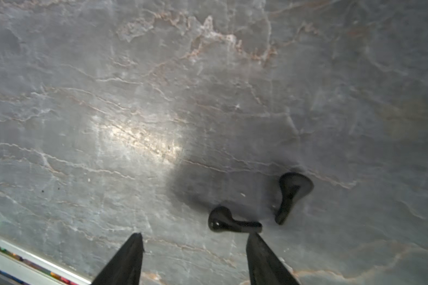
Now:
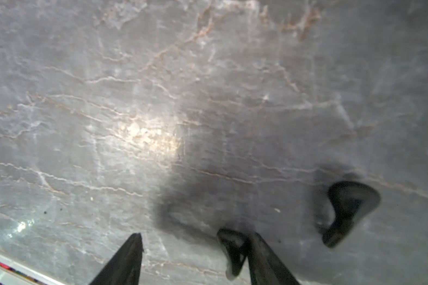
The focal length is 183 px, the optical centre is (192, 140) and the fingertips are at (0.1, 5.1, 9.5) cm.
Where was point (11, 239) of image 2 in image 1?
[3, 216]
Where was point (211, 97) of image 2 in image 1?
[197, 102]
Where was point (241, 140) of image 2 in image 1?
[218, 137]
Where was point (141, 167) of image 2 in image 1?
[136, 154]
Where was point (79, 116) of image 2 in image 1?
[86, 107]
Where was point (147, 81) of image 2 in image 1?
[147, 84]
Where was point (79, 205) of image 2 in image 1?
[76, 185]
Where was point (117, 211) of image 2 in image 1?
[111, 192]
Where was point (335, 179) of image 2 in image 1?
[285, 171]
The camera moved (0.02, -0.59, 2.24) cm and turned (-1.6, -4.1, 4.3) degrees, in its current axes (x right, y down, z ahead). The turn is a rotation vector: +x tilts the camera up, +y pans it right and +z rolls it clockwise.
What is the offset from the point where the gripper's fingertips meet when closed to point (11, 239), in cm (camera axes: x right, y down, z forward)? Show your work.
Match in image 1: (3, 216)
Lens distortion: small
Corrected for the turn = (3, 216) rotated by (1.6, 4.1, -4.3) degrees = (36, 218)
Disparity in x = 36 - 11 = 25 px
Pixels from centre = 36 - 192 = -156 px
Depth = (focal length * move right - pixels from centre * move ahead) / disparity = (183 * 0.02 - (-156) * 2.24) / 25 = (3.66 - (-349.44)) / 25 = 353.1 / 25 = 14.1 cm
Right of the camera ≈ -14.0 cm
Down from the camera ≈ 7.1 cm
From the fingertips = (right, down, depth) - fingertips = (-14.0, 7.1, 14.1) - (0.1, 5.1, 9.5) = (-14.1, 2.0, 4.6) cm
Between the fingers? no
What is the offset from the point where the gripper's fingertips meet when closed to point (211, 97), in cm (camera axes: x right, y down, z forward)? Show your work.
Match in image 1: (197, 102)
Lens distortion: small
Corrected for the turn = (197, 102) rotated by (1.6, 4.1, -4.3) degrees = (207, 96)
Disparity in x = 207 - 211 = -4 px, too small to triangulate
Estimated depth ≈ 7.9 cm
Right of the camera = (x - centre x) * depth / focal length = (211 - 192) * 7.9 / 183 = 0.8 cm
Down from the camera = (y - centre y) * depth / focal length = (97 - 140) * 7.9 / 183 = -1.9 cm
From the fingertips = (right, down, depth) - fingertips = (0.8, -1.9, 7.9) - (0.1, 5.1, 9.5) = (0.7, -7.0, -1.6) cm
Between the fingers? no
